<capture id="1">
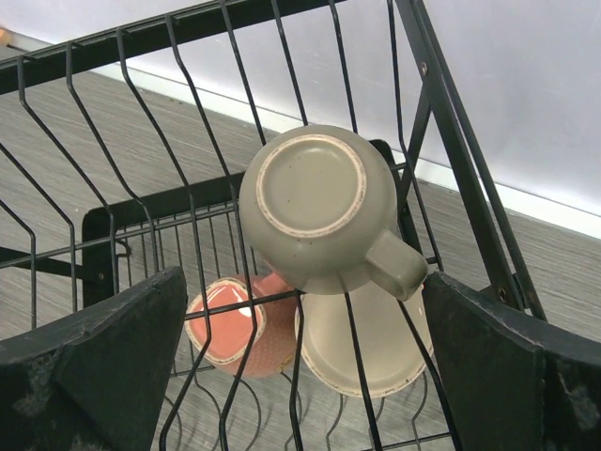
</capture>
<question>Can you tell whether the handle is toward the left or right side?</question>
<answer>right</answer>
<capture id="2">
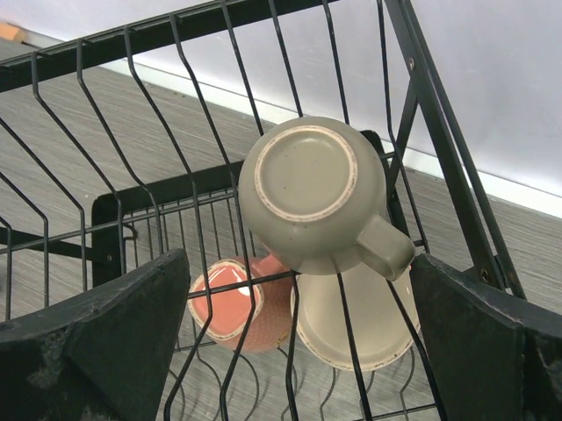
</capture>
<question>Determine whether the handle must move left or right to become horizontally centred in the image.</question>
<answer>left</answer>
